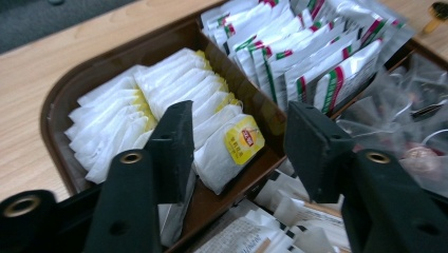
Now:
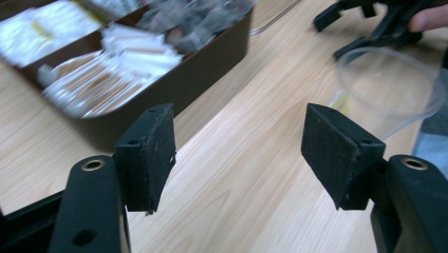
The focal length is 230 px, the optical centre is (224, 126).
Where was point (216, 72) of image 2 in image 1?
out of view
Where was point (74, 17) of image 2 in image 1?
[207, 96]
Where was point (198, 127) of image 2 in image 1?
out of view
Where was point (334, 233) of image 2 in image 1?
out of view
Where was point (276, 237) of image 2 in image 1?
out of view
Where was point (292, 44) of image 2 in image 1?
out of view
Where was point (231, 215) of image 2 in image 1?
out of view
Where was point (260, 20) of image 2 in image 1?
out of view
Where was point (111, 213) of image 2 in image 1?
on the gripper
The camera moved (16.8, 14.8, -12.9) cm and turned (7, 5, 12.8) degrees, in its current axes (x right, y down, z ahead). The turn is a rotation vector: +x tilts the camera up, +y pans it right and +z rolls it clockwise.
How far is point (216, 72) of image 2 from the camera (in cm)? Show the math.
Match in image 1: out of view, so can't triangulate
Depth ≈ 27.6 cm
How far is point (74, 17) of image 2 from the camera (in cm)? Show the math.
Match in image 1: (207, 96)
Lens distortion: small
Corrected for the turn = (207, 96) rotated by (-7, -5, -12.8) degrees = (184, 131)
Shift in y = 131 - 17 = 114 px
Pixels from centre = 131 - 126 = 5 px
Depth = (focal length * move down - pixels from centre * move ahead) / shift = (230 * 14.8 - 5 * (-12.9)) / 114 = (3404 - (-64.5)) / 114 = 3468.5 / 114 = 30.4 cm
